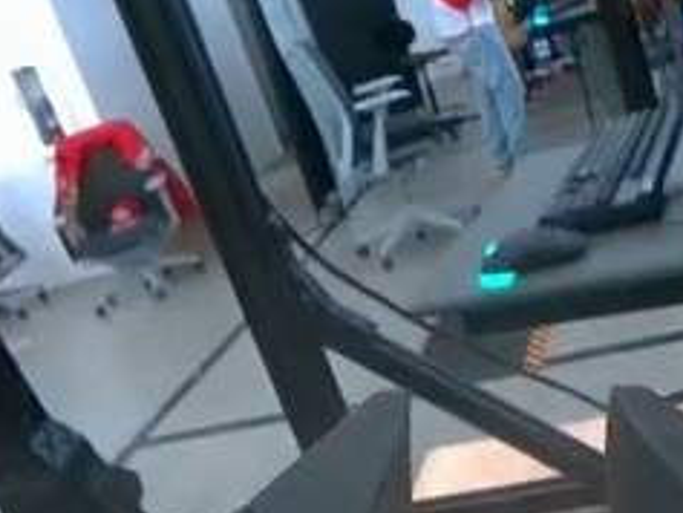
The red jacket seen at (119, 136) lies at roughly 5162 millimeters from the camera.
